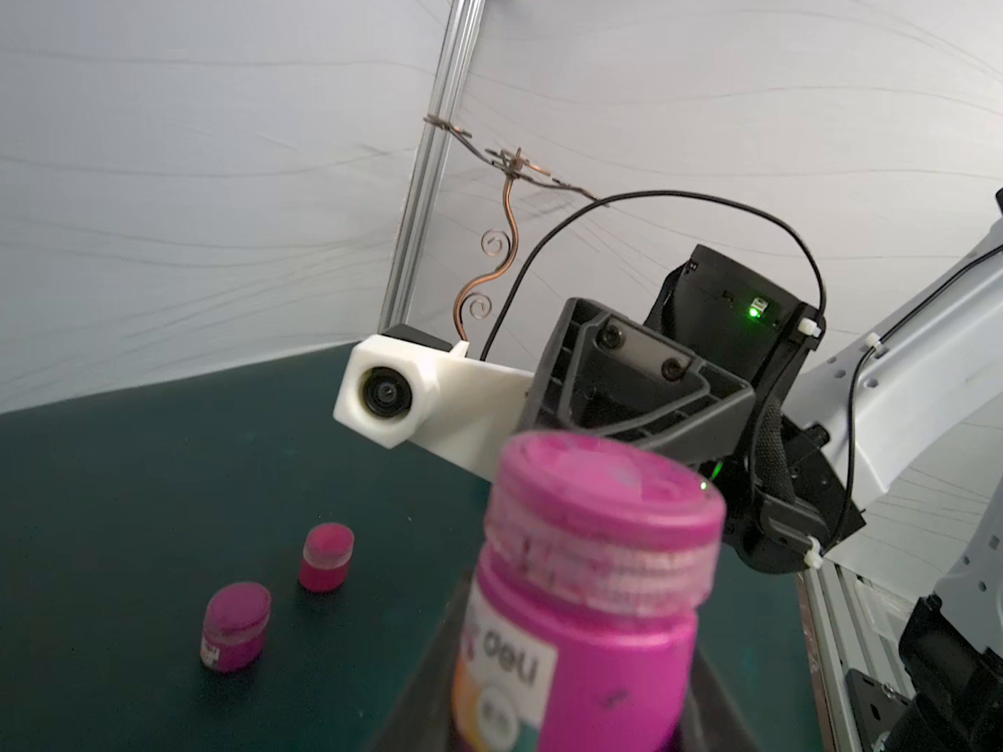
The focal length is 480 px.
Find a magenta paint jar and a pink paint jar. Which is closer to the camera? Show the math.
Magenta paint jar: pixel (539, 704), depth ≈ 6.3 cm
Pink paint jar: pixel (240, 604), depth ≈ 28.9 cm
Depths: 6.3 < 28.9
Answer: magenta paint jar
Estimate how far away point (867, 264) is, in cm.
59.7
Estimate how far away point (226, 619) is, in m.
0.278
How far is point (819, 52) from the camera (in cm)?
58.6
